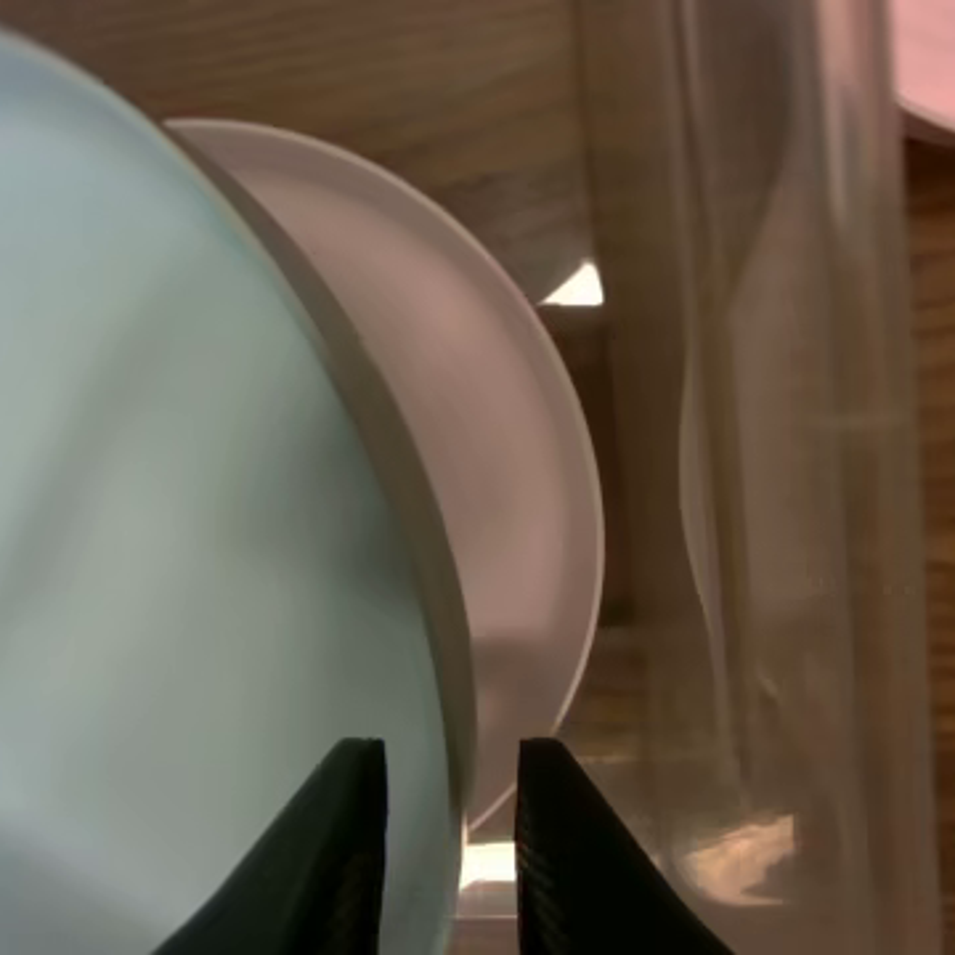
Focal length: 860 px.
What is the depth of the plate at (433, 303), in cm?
19.2
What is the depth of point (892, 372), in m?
0.203
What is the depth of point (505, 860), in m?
0.232
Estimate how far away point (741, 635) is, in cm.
21.6
